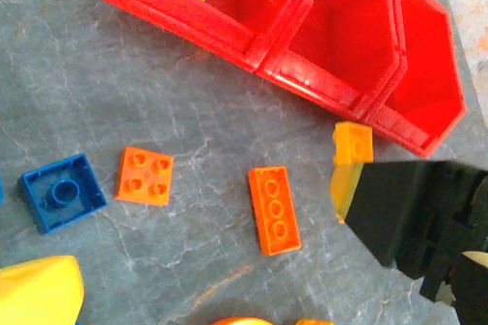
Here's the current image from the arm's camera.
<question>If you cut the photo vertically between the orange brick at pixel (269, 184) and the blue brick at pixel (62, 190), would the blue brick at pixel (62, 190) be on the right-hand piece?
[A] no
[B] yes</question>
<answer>A</answer>
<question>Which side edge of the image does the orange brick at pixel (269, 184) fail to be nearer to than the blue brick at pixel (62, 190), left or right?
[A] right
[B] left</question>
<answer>B</answer>
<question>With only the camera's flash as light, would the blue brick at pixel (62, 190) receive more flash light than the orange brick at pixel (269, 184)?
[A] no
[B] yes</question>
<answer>B</answer>
